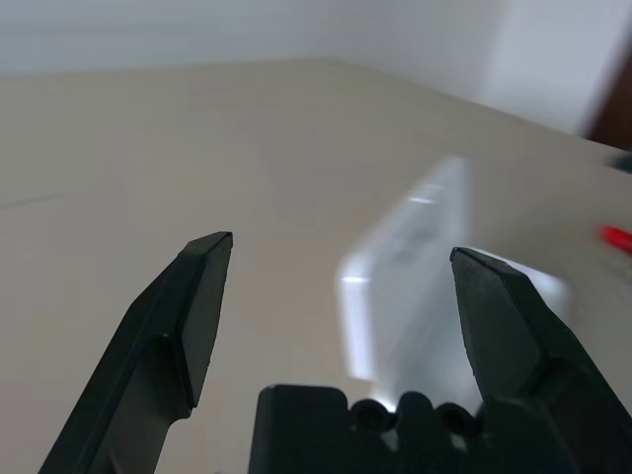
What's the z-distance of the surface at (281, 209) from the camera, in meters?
approx. 0.418 meters
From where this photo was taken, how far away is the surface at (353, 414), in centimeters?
approx. 6.1 centimeters
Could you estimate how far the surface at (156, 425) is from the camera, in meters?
approx. 0.078 meters
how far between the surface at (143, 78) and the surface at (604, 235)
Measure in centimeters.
approx. 86.3 centimeters
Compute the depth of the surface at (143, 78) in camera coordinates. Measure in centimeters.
approx. 83.2 centimeters
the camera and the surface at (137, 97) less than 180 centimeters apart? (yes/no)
yes
